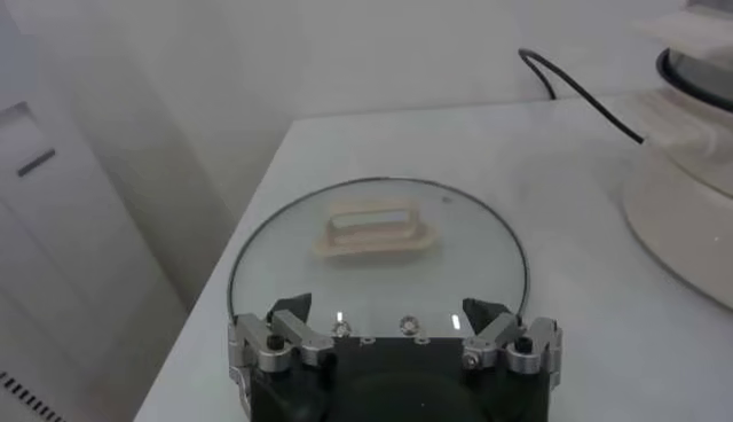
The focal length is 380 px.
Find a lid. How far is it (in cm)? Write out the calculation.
Location: (426, 252)
Endpoints: (239, 257), (523, 257)
Apparent span = 523 - 239 = 284 px
Actual span ≈ 28.2 cm
Depth = focal length * actual span / apparent span = 380 * 28.2 / 284 = 37.7 cm
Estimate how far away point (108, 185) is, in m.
0.602
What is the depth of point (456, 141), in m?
0.554
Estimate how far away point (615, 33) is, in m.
0.577
